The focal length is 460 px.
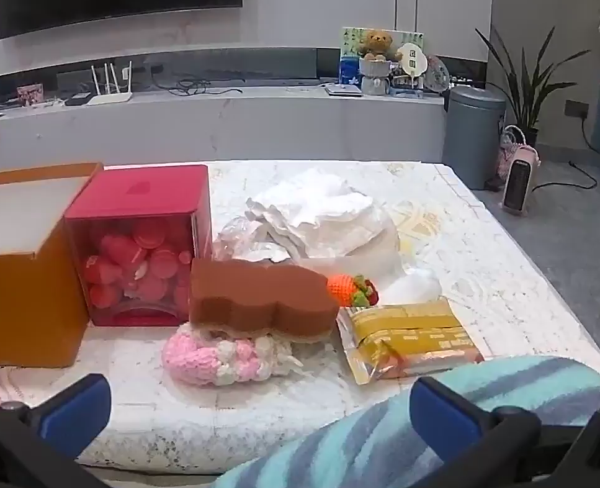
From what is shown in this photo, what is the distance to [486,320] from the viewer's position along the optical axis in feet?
1.399

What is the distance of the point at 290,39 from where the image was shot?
1879mm

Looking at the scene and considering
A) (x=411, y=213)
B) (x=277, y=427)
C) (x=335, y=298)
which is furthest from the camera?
(x=411, y=213)

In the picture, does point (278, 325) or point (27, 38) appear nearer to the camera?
point (278, 325)

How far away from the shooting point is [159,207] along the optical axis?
35.9 centimetres

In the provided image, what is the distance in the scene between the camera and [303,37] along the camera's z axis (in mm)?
1881

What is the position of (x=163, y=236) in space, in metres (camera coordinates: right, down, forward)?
(-0.112, -0.007, 0.374)

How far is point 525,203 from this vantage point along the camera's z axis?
153.8 cm

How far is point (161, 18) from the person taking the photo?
5.831 ft

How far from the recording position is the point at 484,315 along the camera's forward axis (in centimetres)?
43.4

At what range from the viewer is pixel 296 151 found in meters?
1.883

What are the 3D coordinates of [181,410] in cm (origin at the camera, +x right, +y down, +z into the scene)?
(-8.9, 12.6, 33.0)

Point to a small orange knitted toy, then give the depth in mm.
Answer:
(347,285), 408 mm

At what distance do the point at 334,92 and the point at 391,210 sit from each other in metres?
1.341

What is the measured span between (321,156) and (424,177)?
46.61 inches

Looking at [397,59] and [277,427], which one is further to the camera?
[397,59]

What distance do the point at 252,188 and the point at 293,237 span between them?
0.868ft

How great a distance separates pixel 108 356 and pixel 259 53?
181.1cm
